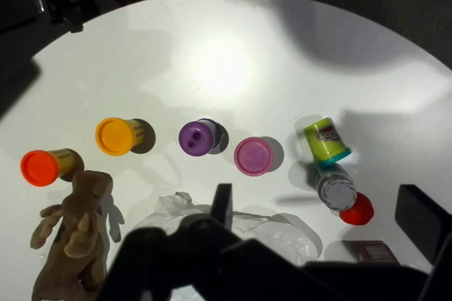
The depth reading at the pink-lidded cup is 38.7 centimetres.
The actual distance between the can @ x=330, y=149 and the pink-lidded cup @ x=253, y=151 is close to 9.5 centimetres.
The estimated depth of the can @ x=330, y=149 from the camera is 38.1 centimetres.
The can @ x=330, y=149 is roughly 4.0 centimetres across.
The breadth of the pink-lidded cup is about 5.0 centimetres.
